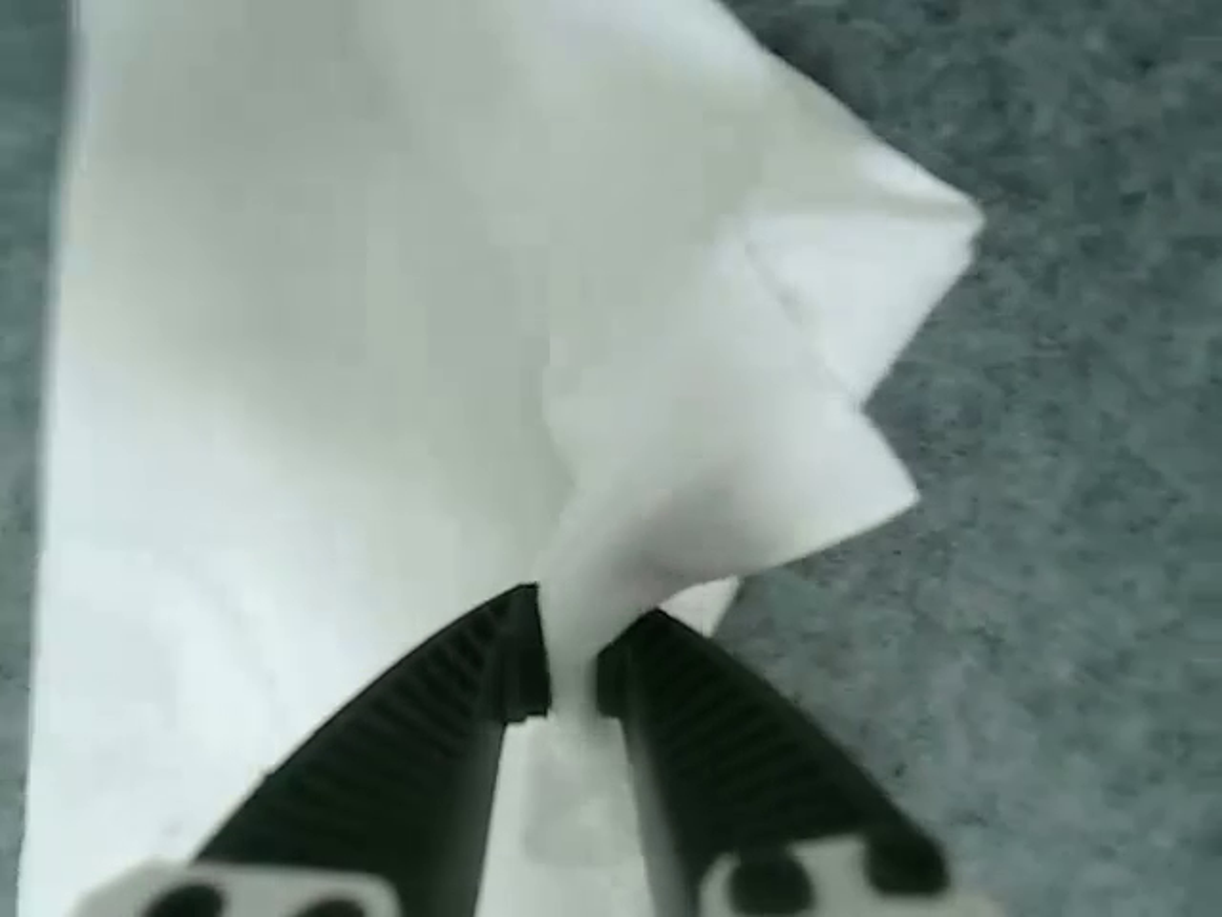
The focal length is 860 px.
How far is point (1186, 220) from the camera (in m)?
0.14
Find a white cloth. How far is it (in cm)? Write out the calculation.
Location: (455, 300)
Endpoints: (47, 441), (911, 487)
Apparent size = sqrt((911 - 47)^2 + (487 - 441)^2) = 865 px
Real size: about 16.2 cm
Distance = focal length * real size / apparent size = 860 * 16.2 / 865 = 16.1 cm
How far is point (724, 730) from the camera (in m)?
0.10
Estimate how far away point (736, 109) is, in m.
0.14
